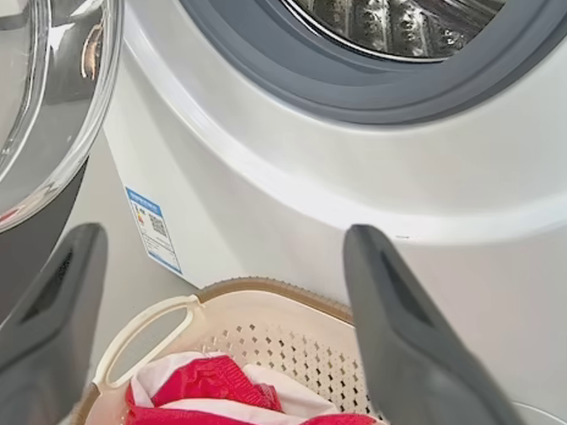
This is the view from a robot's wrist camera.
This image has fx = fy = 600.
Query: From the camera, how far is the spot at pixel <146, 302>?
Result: 28.9 in.
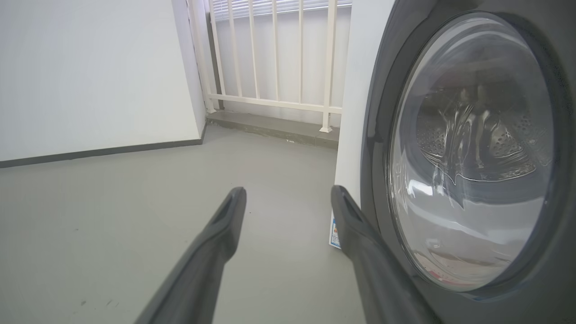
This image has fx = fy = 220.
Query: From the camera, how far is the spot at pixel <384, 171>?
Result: 19.5 in.
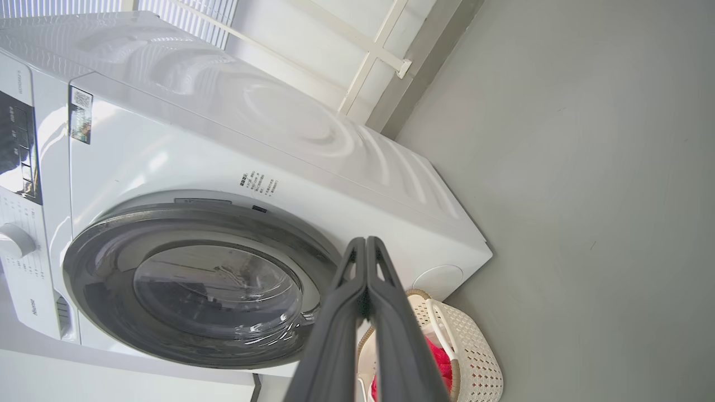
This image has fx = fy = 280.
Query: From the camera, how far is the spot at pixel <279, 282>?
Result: 22.5 in.
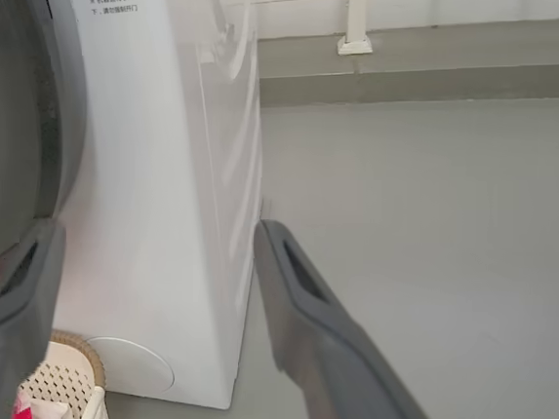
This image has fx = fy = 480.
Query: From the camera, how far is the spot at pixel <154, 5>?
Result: 10.6 in.
